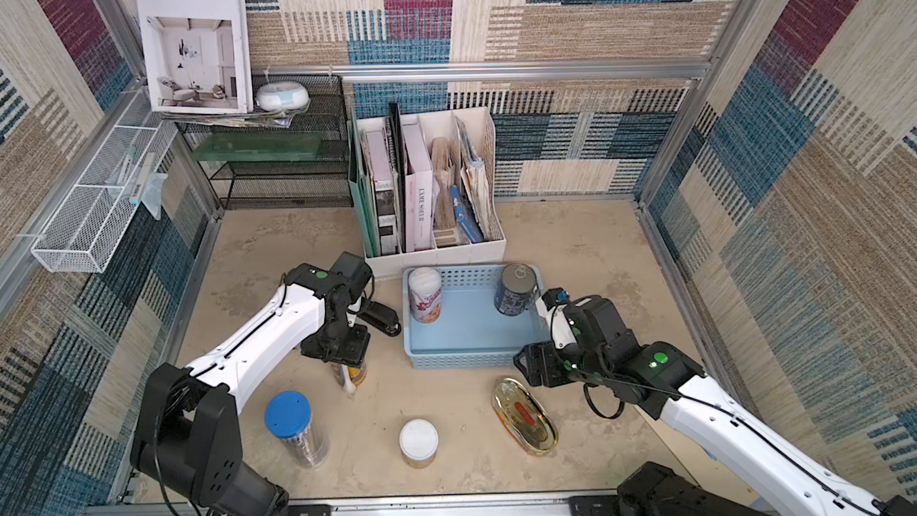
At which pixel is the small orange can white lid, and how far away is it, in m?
(418, 439), 0.778 m
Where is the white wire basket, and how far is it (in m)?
(85, 233), 0.717 m
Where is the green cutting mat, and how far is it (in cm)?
(286, 147), 103.1 cm
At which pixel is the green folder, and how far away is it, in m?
(359, 187), 0.843 m
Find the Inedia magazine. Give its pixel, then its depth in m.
(195, 15), 0.781 m
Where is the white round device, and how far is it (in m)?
(279, 95), 0.869 m
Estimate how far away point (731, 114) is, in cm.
93.0
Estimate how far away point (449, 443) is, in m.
0.84
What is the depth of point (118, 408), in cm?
86.2
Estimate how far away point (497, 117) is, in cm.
108.2
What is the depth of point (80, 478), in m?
0.77
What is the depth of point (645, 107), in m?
1.06
